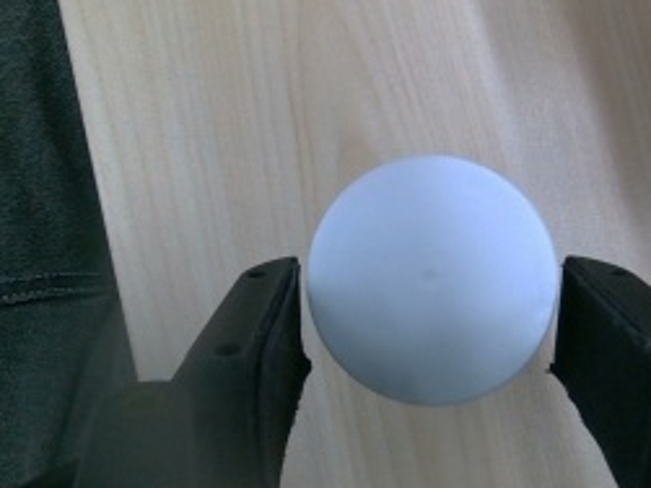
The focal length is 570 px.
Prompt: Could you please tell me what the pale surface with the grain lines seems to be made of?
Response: Wood or wood-look laminate.

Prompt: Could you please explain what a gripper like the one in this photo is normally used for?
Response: It is normally used for grasping and holding objects so they can be moved.

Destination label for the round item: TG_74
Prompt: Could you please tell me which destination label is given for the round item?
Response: The destination label given for the round item is TG_74.

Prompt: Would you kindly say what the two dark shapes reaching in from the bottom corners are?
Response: They appear to be the fingers of a gripper.

Prompt: What depth would a depth sensor at the camera report for the spot at pixel (99, 115) (metres)?
Response: 0.166

